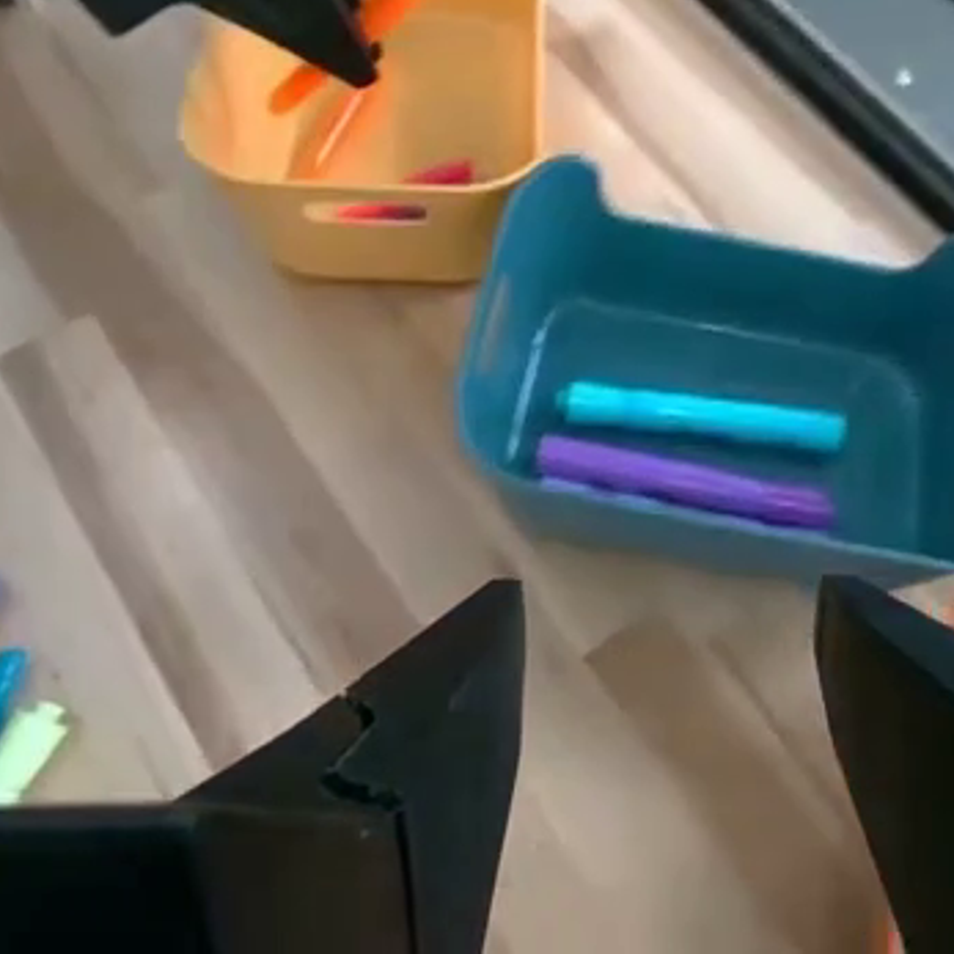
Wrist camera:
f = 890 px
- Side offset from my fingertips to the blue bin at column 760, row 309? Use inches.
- 2.4 inches right
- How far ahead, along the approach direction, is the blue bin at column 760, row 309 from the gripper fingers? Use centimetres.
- 30.2 centimetres
